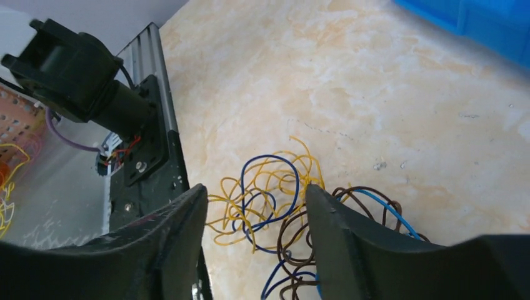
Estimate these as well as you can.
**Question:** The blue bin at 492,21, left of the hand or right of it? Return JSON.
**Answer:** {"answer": "right"}

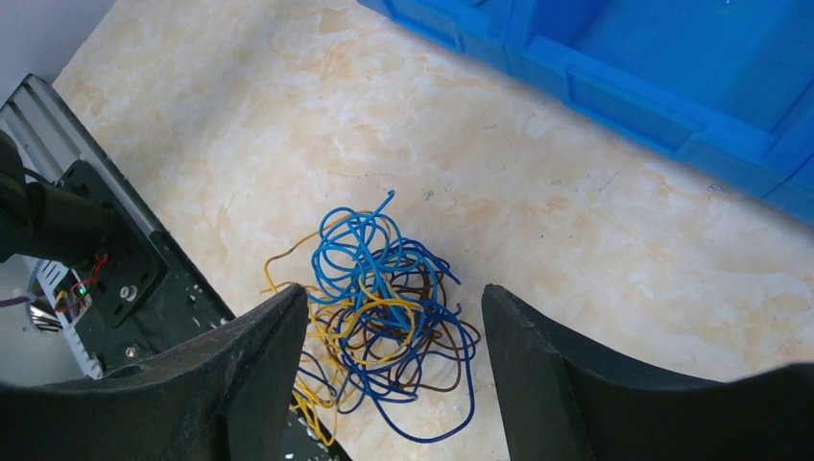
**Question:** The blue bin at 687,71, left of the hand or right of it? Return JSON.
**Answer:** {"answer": "right"}

